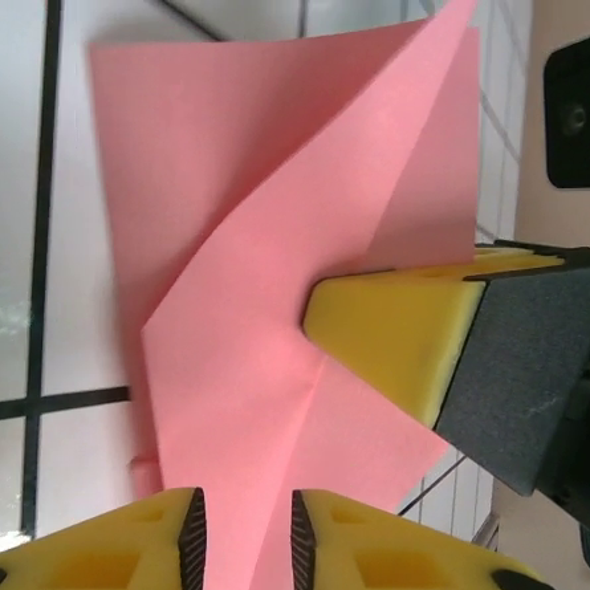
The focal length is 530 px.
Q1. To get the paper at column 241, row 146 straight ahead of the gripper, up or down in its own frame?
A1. Up

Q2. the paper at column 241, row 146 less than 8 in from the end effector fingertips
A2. Yes

